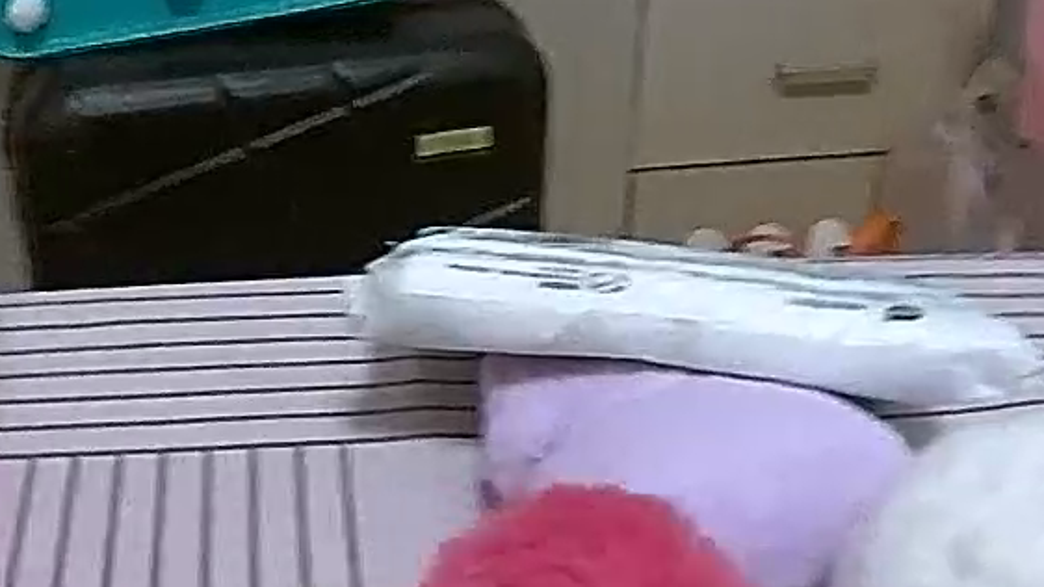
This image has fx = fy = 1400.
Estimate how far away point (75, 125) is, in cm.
81.8
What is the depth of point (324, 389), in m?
0.334
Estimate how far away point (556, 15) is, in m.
1.127
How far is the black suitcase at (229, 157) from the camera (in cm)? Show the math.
Physical size ≈ 36.0 cm
Opposite edges: (16, 209), (549, 81)
Size in the image = √((549 − 16)² + (209 − 81)²) = 548 px
Depth = focal length × physical size / size in the image = 1400 × 36.0 / 548 = 92.0 cm
